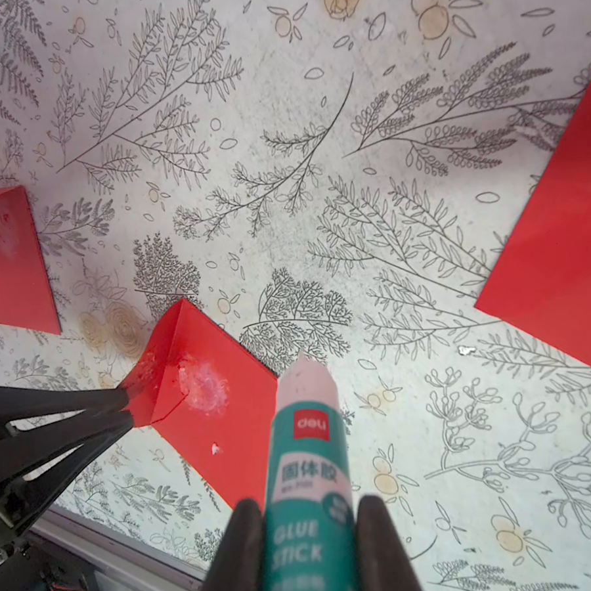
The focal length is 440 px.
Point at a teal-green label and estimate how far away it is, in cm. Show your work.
Location: (311, 566)
Edge pixels: (265, 520), (352, 520)
Size in the image = 352 - 265 = 87 px
True size ≈ 1.6 cm
Depth = focal length × true size / size in the image = 440 × 1.6 / 87 = 8.1 cm
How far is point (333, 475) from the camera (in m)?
0.090
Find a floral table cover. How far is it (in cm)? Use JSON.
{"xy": [276, 95], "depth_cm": 20.0}
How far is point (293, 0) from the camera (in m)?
0.184
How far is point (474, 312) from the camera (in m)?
0.180
